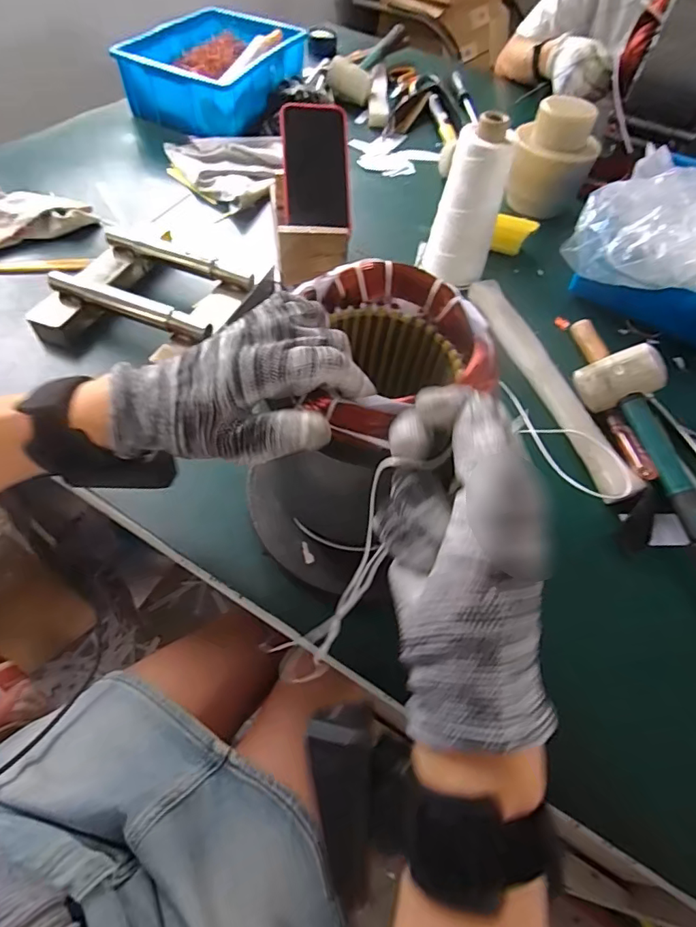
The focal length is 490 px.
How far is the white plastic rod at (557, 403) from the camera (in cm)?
50.7
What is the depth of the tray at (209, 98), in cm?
81.1
